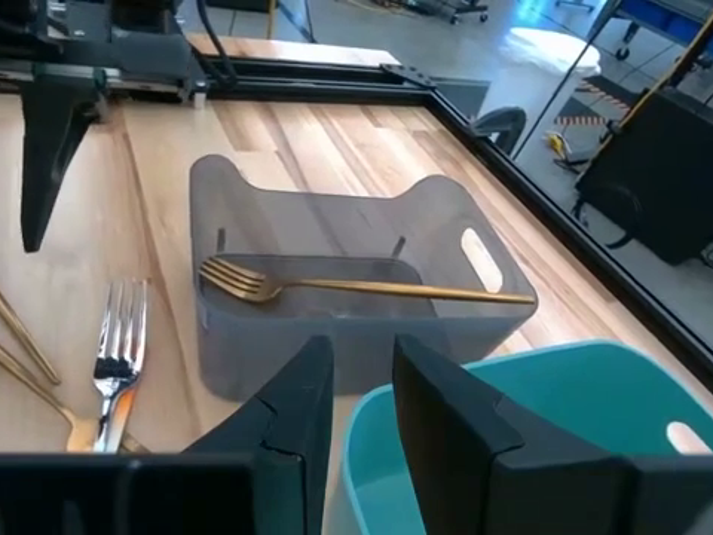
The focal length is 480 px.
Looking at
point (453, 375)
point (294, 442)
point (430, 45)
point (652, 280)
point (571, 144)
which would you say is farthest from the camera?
point (430, 45)

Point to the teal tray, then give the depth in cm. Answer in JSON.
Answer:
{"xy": [593, 399], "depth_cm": 29.7}

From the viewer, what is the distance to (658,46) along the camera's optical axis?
3434 millimetres

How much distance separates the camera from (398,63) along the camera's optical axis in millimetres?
712

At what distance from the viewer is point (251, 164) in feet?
1.48

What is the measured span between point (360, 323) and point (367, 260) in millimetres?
163

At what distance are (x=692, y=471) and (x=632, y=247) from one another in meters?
2.54

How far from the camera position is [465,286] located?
0.39m

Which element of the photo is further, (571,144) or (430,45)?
(430,45)

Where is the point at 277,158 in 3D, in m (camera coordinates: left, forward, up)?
(0.079, 0.472, 0.108)

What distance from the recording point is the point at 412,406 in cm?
9.5

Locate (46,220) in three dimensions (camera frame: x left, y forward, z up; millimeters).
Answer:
(144, 213, 22)

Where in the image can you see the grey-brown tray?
(297,195)

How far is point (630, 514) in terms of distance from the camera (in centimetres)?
4.2

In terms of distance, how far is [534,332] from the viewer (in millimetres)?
395

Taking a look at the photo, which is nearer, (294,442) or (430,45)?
(294,442)

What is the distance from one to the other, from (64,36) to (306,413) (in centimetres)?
22.6

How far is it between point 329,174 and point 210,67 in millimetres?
190

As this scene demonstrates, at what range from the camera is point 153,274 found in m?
0.32
